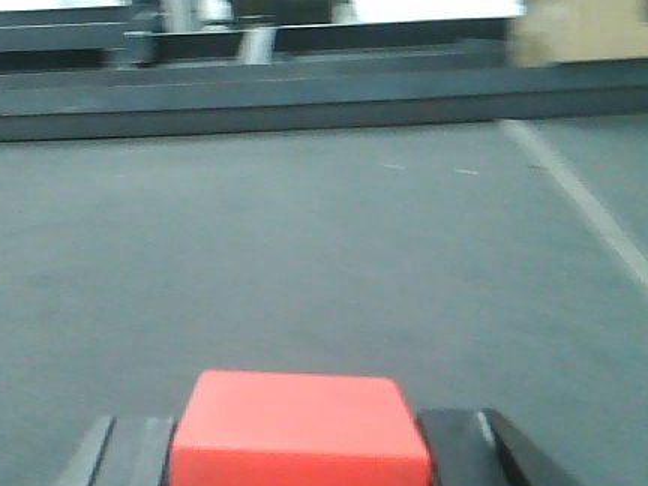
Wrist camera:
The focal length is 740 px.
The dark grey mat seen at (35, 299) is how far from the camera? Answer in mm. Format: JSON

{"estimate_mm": 691}

